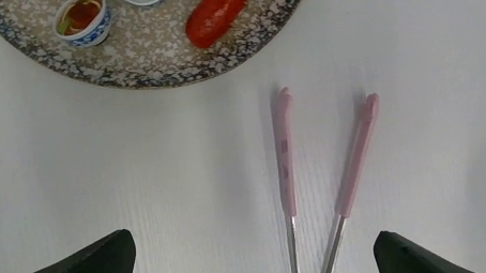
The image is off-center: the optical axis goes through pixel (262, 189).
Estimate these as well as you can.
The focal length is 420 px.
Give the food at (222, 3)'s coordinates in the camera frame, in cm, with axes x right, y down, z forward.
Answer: [-2.8, -13.0, 29.1]
